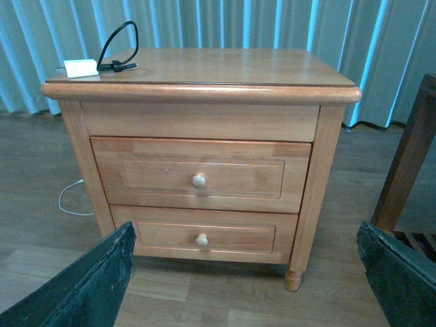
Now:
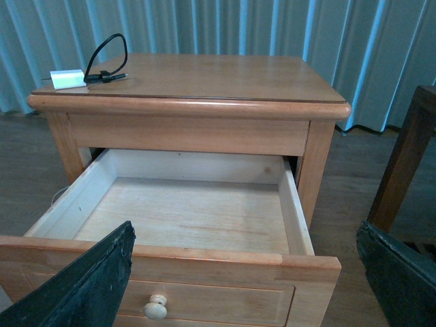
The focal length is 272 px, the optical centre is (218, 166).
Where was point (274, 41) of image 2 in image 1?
[278, 37]
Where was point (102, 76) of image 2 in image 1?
[114, 66]
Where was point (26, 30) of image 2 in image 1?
[32, 30]
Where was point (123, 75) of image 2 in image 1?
[134, 65]
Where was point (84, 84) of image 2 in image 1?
[96, 72]
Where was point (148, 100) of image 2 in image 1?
[160, 86]
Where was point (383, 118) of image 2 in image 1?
[387, 114]
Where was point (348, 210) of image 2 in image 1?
[355, 204]
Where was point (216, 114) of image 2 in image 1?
[227, 99]
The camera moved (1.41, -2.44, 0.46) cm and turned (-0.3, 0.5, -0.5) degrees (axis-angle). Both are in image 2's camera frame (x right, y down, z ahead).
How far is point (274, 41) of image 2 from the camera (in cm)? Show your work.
Match in image 1: (278, 37)
Lens distortion: small
Without the rotation = (278, 37) rotated by (0.3, -0.5, 0.5) degrees = (277, 36)
Disparity in y = 36 − 41 = -5 px, too small to triangulate
Depth by eye ≈ 128.3 cm
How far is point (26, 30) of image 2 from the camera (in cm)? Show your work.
Match in image 1: (32, 30)
Lens distortion: small
Without the rotation = (32, 30) rotated by (0.3, -0.5, 0.5) degrees = (29, 26)
Disparity in y = 26 − 30 = -4 px, too small to triangulate
Depth by eye ≈ 140.8 cm
